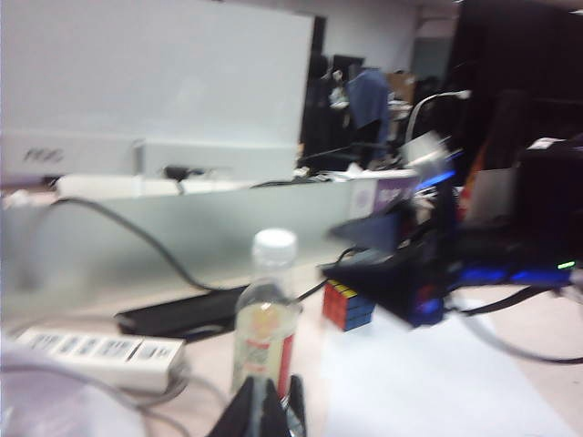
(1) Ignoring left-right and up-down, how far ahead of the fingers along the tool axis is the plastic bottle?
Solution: 9.4 inches.
